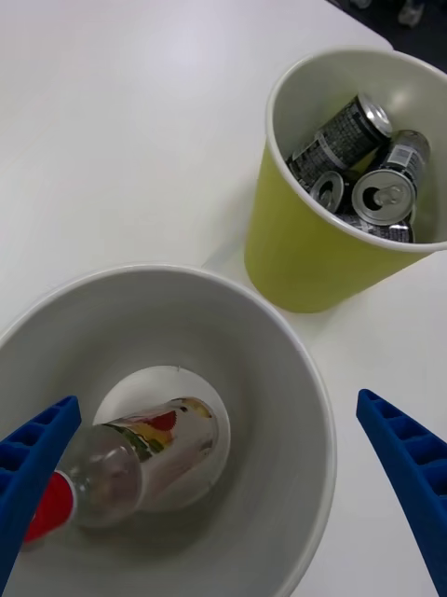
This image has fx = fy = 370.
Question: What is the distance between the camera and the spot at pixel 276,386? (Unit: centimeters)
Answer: 27.3 centimeters

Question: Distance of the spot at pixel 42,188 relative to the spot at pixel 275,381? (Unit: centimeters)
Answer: 41.3 centimeters

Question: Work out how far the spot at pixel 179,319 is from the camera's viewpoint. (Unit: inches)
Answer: 12.1 inches

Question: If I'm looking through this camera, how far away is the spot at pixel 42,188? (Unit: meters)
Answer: 0.489 meters

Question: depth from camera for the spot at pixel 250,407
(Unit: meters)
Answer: 0.334 meters

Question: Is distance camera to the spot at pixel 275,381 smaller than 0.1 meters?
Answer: no

